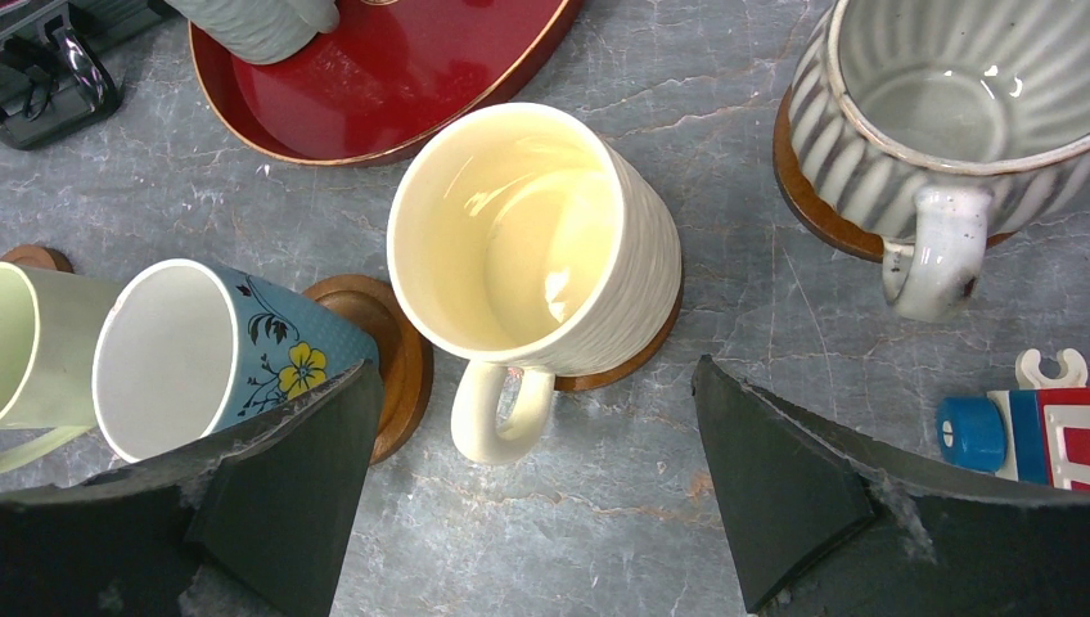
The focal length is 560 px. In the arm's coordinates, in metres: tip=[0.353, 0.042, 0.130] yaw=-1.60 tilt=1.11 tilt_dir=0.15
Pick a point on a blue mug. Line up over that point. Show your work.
Blue mug: at (217, 346)
Going straight down, the gripper lands at: (624, 392)
Error right in the picture ≈ -0.177 m
Error up in the picture ≈ 0.021 m
Picture right, in the arm's axes = (cos(yaw), sin(yaw)) = (cos(-1.60), sin(-1.60)) = (-0.029, -1.000)
Picture up, in the arm's axes = (-sin(yaw), cos(yaw)) = (1.000, -0.029)
Move = error right * picture right + error up * picture up = -0.177 * (-0.029, -1.000) + 0.021 * (1.000, -0.029) = (0.026, 0.176) m
Target = tip + move = (0.353, 0.042) + (0.026, 0.176) = (0.379, 0.218) m
Length of the move = sqrt(0.026^2 + 0.176^2) = 0.178 m
Already lined up (within 0.02 m)? 0.178 >= 0.02, so no
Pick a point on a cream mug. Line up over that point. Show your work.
Cream mug: at (535, 247)
Going straight down, the gripper lands at: (624, 392)
Error right in the picture ≈ -0.038 m
Error up in the picture ≈ 0.069 m
Picture right, in the arm's axes = (cos(yaw), sin(yaw)) = (cos(-1.60), sin(-1.60)) = (-0.029, -1.000)
Picture up, in the arm's axes = (-sin(yaw), cos(yaw)) = (1.000, -0.029)
Move = error right * picture right + error up * picture up = -0.038 * (-0.029, -1.000) + 0.069 * (1.000, -0.029) = (0.070, 0.036) m
Target = tip + move = (0.353, 0.042) + (0.070, 0.036) = (0.423, 0.078) m
Length of the move = sqrt(0.070^2 + 0.036^2) = 0.079 m
Already lined up (within 0.02 m)? 0.079 >= 0.02, so no
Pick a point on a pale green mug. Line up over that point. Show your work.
Pale green mug: at (54, 302)
Going straight down, the gripper lands at: (624, 392)
Error right in the picture ≈ -0.271 m
Error up in the picture ≈ 0.044 m
Picture right, in the arm's axes = (cos(yaw), sin(yaw)) = (cos(-1.60), sin(-1.60)) = (-0.029, -1.000)
Picture up, in the arm's axes = (-sin(yaw), cos(yaw)) = (1.000, -0.029)
Move = error right * picture right + error up * picture up = -0.271 * (-0.029, -1.000) + 0.044 * (1.000, -0.029) = (0.052, 0.270) m
Target = tip + move = (0.353, 0.042) + (0.052, 0.270) = (0.405, 0.312) m
Length of the move = sqrt(0.052^2 + 0.270^2) = 0.275 m
Already lined up (within 0.02 m)? 0.275 >= 0.02, so no
